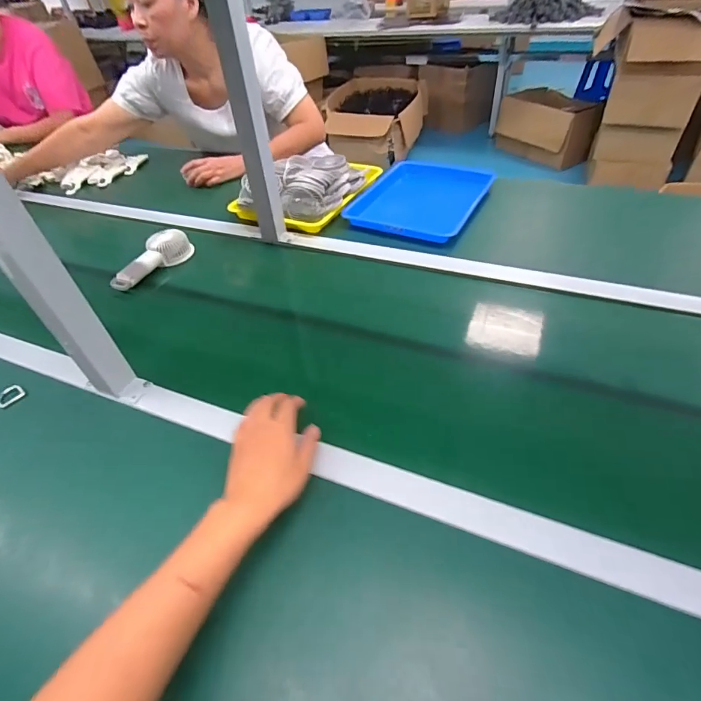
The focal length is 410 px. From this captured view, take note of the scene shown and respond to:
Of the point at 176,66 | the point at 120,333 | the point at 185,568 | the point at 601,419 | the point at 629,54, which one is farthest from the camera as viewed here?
the point at 629,54

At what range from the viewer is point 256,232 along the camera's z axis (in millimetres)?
879

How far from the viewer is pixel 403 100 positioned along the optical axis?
8.353ft

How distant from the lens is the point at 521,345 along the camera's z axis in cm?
61.9

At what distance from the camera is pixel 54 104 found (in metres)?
1.45

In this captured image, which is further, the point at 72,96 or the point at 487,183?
the point at 72,96

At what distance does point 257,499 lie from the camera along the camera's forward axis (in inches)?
15.21

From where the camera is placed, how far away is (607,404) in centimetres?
51.4

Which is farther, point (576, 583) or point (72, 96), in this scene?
point (72, 96)

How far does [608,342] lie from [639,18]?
1772 mm

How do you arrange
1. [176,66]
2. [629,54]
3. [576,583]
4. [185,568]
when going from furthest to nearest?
[629,54] → [176,66] → [576,583] → [185,568]

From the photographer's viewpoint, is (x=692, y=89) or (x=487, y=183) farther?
(x=692, y=89)

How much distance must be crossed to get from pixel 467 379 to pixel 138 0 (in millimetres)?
1116

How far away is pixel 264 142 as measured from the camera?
725 mm

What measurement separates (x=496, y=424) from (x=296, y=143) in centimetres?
97.7

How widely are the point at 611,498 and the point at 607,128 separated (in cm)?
230.2

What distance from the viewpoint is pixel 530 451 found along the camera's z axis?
0.58 m

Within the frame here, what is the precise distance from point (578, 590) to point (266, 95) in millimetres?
1211

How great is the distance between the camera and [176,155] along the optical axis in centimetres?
128.8

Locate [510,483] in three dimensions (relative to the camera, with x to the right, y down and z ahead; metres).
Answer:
(0.232, 0.193, 0.597)

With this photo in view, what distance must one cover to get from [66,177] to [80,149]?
11.4 cm

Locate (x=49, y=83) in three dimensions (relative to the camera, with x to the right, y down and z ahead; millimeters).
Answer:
(-1046, -929, 1430)

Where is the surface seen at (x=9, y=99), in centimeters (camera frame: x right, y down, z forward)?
(-116.9, -86.2, 141.1)
